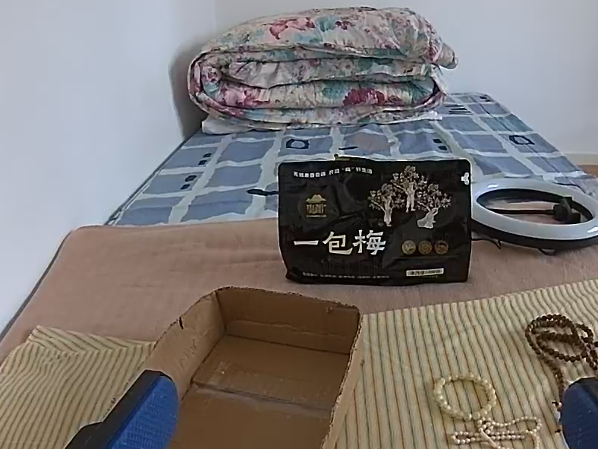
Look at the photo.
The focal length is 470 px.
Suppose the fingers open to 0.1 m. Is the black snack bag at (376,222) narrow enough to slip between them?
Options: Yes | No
No
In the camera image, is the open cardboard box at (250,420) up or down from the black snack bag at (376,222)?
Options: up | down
down
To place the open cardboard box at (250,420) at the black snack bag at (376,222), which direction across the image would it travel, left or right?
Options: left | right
right
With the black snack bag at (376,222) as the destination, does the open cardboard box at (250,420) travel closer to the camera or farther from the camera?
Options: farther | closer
farther
